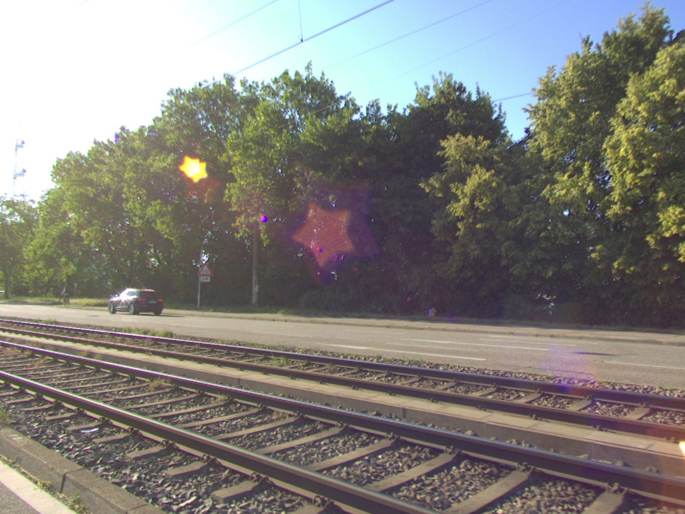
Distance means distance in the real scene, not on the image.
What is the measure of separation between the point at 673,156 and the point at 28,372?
65.3 feet

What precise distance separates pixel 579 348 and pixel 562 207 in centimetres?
715

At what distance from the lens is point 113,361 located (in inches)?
419

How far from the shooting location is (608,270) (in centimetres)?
1995

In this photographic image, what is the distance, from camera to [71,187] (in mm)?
54945

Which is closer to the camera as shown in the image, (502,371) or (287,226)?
(502,371)

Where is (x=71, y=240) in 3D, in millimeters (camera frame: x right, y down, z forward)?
(-26253, -1492, 55034)

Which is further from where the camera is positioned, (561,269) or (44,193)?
(44,193)

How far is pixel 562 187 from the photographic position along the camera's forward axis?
829 inches

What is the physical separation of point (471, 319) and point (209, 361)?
16519 millimetres

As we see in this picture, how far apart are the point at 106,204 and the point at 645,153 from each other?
4422 cm

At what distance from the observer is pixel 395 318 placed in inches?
1146

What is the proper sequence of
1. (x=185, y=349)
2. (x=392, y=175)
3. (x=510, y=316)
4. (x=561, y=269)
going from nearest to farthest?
(x=185, y=349) → (x=561, y=269) → (x=510, y=316) → (x=392, y=175)

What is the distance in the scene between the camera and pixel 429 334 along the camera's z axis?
862 inches

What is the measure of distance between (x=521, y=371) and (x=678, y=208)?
12580 millimetres

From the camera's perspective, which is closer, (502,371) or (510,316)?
(502,371)

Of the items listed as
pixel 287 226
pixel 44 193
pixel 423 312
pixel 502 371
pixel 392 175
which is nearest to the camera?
pixel 502 371

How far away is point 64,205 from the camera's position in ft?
198

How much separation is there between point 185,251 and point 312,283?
1368 cm

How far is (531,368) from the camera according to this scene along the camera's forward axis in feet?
33.6

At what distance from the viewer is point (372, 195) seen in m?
28.9

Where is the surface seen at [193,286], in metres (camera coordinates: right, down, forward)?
(-12.94, 2.54, 48.78)

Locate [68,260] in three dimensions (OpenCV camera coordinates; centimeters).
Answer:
(-2756, 45, 5717)
